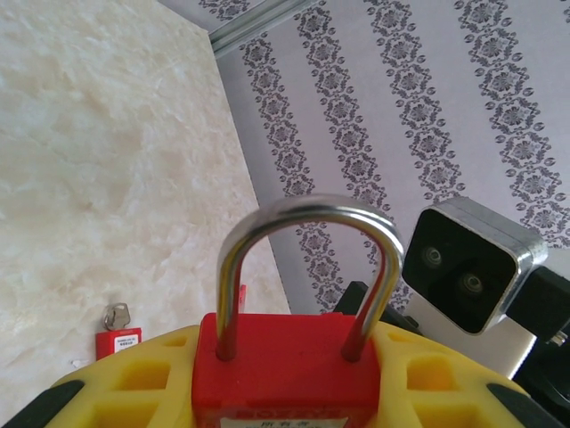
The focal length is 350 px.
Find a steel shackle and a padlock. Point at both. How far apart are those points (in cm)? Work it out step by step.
Steel shackle: pixel (289, 211), depth ≈ 5.0 cm
Padlock: pixel (288, 372), depth ≈ 7.0 cm
Offset in the image plane ≈ 3.2 cm
Depth offset = 7.0 − 5.0 = 2.0 cm
Straight-line distance = √(offset in the image plane² + depth offset²) = √(3.2² + 2.0²) = 3.8 cm
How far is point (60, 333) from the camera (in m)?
0.307
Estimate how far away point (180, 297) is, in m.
0.450
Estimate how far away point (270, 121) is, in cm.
75.2
